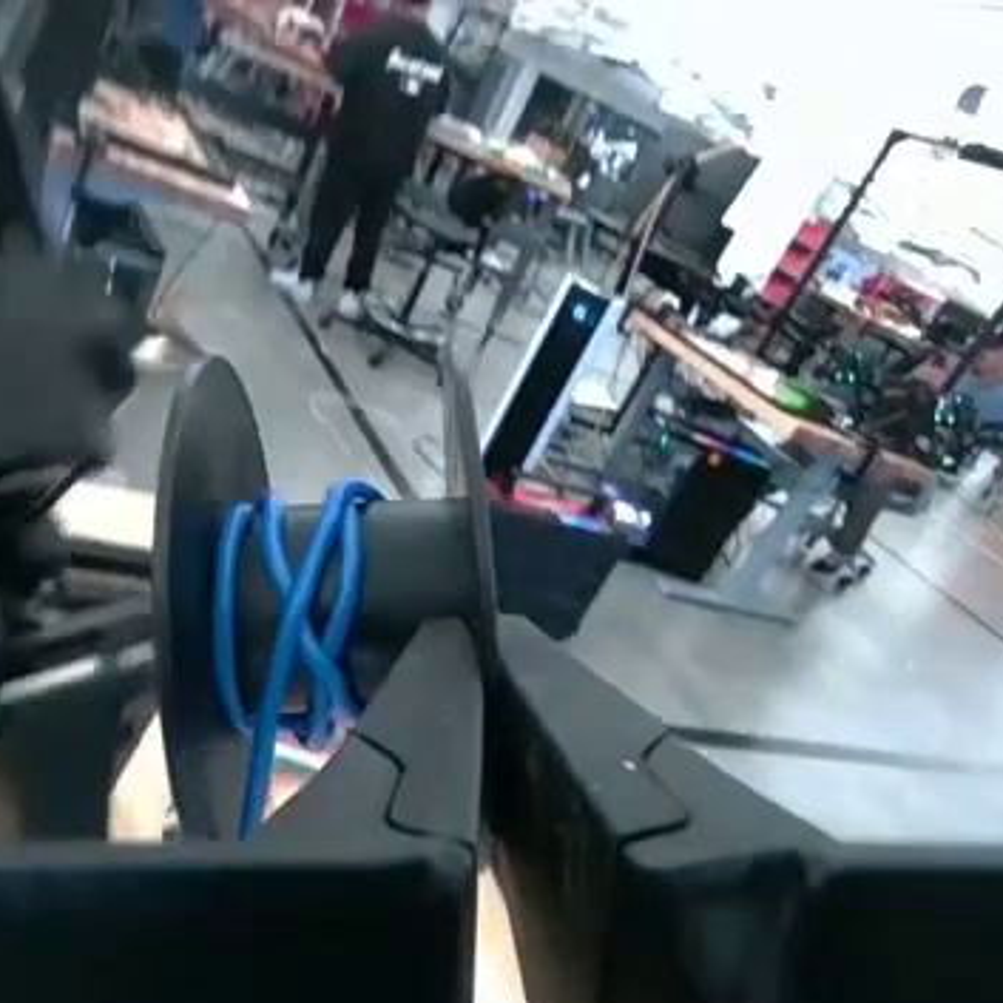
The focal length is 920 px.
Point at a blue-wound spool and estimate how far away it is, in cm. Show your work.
Pixel: (311, 725)
Edges: (213, 649), (343, 663)
Size in pixels = √((343 - 213)² + (663 - 649)²) = 131 px
Real size ≈ 1.7 cm
Depth = focal length · real size / size in pixels = 920 · 1.7 / 131 = 11.9 cm
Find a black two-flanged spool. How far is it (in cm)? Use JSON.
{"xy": [430, 583], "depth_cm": 11.9}
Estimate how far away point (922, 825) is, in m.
2.56
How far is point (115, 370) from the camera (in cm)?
15.0
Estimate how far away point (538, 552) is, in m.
2.41
